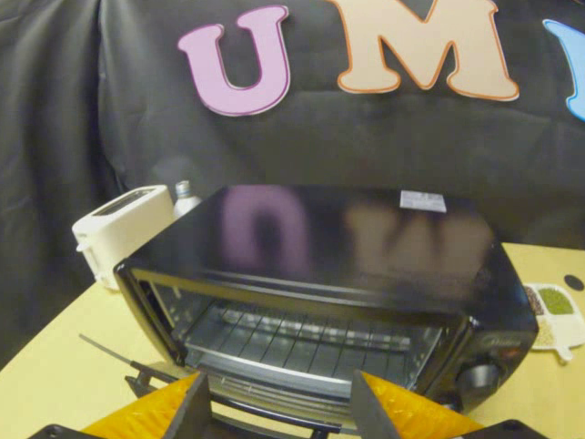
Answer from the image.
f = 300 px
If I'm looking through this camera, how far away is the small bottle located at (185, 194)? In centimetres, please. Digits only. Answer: 48
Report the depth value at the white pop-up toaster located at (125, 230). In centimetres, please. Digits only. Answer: 47
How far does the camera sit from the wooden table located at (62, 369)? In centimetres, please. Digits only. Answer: 30
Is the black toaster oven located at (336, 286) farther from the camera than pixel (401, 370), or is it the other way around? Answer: pixel (401, 370)
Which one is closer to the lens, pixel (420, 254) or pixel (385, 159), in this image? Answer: pixel (420, 254)
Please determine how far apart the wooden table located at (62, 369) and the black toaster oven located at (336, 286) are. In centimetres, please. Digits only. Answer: 45
